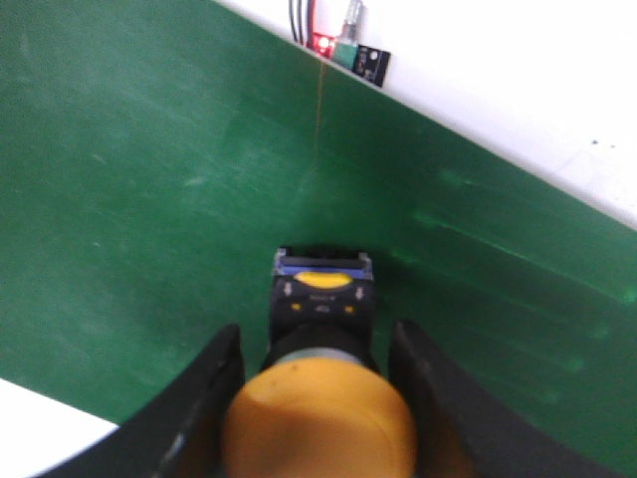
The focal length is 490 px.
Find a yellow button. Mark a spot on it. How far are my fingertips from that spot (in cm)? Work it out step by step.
Where the fingertips would meet: pixel (327, 362), depth: about 11.7 cm
Yellow button: pixel (315, 279), depth: about 11.9 cm
Forward = object depth - fingertip depth = 11.9 - 11.7 = 0.2 cm
Right of the fingertips: about -0.3 cm
Down from the fingertips: about -1.9 cm
Distance = sqrt(forward^2 + right^2 + down^2) = sqrt(0.2^2 + (-0.3)^2 + (-1.9)^2) = 1.9 cm
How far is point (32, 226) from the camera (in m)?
0.16
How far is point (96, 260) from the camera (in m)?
0.16
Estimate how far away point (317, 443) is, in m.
0.08
